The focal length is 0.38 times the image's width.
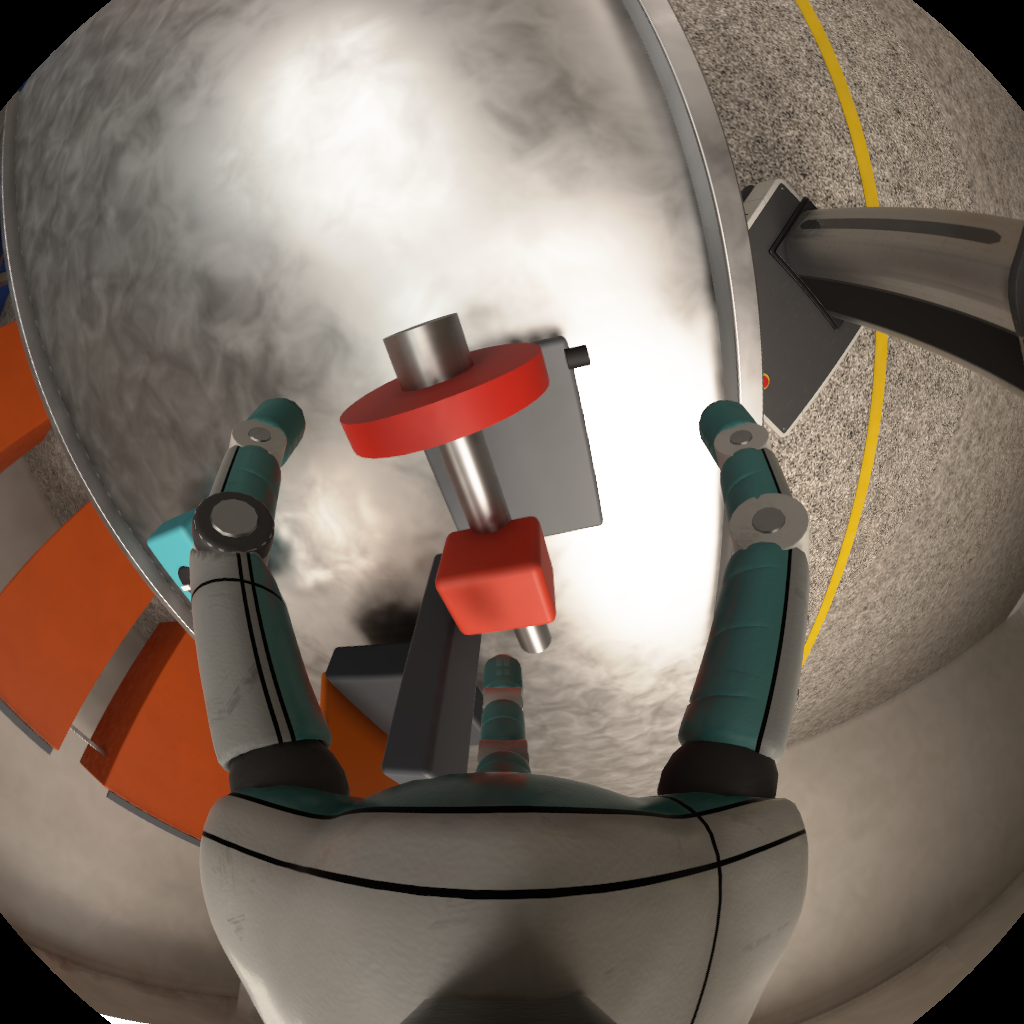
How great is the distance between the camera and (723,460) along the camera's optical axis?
9.3 cm

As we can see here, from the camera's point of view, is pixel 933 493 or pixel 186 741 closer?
pixel 933 493

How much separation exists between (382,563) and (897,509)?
2.319 metres

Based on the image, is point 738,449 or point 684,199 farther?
point 684,199

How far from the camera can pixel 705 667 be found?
56 mm

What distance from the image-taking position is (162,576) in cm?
49.4

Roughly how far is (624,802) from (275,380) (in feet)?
1.341

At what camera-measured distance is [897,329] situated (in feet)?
1.536

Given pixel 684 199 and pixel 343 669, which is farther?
pixel 343 669

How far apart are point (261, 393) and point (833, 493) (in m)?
1.917

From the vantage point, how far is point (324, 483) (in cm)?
38.5

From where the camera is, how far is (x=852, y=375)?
1.015m

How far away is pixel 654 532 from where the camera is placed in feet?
1.333

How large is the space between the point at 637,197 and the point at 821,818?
496.0 centimetres

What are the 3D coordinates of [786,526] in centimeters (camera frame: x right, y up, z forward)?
(5.4, -0.3, 6.4)

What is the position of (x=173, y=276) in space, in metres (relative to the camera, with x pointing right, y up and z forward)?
(-0.353, 0.246, 0.245)

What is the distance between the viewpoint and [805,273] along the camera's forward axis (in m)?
0.623

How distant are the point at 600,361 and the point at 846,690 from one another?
4050mm

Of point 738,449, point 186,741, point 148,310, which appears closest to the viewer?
point 738,449

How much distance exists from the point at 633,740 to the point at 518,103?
1.004 metres

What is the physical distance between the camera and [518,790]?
0.087 feet

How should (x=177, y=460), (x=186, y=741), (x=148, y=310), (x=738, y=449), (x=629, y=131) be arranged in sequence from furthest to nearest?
(x=186, y=741), (x=177, y=460), (x=148, y=310), (x=629, y=131), (x=738, y=449)

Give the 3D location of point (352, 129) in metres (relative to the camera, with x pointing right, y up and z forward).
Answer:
(-0.131, 0.313, 0.191)
